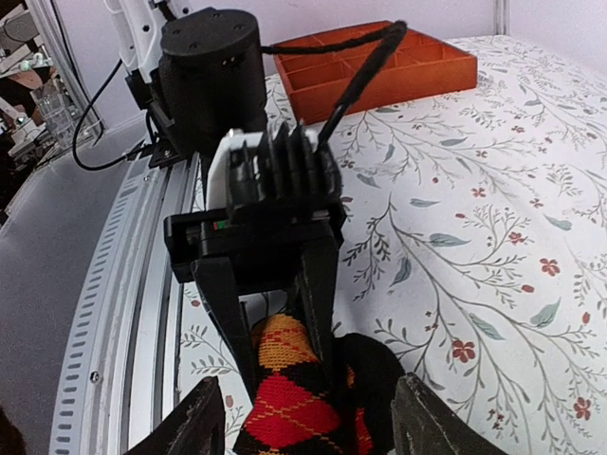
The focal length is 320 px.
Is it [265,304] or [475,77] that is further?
[475,77]

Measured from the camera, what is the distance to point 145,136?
21.08 inches

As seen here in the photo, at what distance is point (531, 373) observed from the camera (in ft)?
0.474

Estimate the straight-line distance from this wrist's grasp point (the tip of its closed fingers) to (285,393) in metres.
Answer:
0.045

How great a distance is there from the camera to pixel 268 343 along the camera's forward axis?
0.491ft

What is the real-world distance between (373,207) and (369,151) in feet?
0.290

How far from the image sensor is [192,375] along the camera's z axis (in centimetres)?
19.6

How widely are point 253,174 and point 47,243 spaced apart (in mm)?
454

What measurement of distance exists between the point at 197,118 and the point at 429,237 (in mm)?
184

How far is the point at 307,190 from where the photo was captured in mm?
91

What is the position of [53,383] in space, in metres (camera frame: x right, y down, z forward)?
(-0.223, 0.140, 0.201)

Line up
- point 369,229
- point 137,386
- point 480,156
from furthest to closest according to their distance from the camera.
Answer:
1. point 480,156
2. point 369,229
3. point 137,386

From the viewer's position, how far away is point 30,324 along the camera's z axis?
0.257 metres

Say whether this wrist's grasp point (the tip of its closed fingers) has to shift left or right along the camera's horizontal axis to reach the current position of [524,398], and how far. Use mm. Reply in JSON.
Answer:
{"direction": "right", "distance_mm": 123}

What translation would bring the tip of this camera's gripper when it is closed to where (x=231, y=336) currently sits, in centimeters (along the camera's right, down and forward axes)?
(-3.6, 0.0, 5.0)

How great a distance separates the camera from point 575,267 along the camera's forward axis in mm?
180

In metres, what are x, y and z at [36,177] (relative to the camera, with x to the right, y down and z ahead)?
(-0.673, -0.119, 0.610)

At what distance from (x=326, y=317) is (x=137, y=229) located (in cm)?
26.3

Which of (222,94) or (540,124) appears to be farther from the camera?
(540,124)

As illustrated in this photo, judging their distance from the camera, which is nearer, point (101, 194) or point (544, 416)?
point (544, 416)

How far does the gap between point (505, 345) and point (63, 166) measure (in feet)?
2.699

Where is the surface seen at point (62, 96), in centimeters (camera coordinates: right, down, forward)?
(-63.5, -33.6, 63.1)

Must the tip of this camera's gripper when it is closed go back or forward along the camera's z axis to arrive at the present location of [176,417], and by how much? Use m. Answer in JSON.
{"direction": "back", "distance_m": 0.027}

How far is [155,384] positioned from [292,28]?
0.675 m

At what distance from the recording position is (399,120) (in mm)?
366

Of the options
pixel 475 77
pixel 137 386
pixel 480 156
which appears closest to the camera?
pixel 137 386

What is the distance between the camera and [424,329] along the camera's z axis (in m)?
0.186
